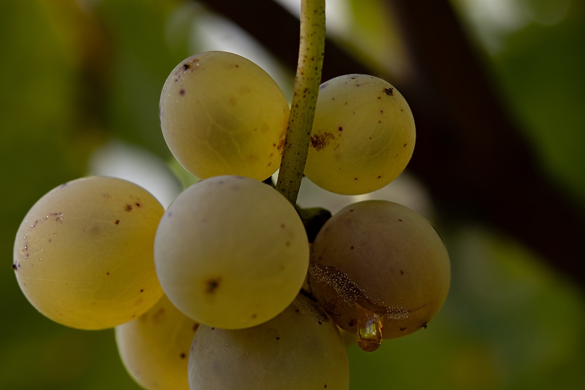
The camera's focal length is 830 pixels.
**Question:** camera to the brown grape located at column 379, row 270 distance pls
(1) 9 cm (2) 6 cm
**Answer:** (1)

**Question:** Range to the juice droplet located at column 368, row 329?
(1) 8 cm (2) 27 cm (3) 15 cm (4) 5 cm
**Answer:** (1)

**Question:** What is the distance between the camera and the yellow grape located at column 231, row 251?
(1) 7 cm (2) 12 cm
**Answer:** (1)

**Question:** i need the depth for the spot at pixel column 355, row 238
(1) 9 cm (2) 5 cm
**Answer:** (1)

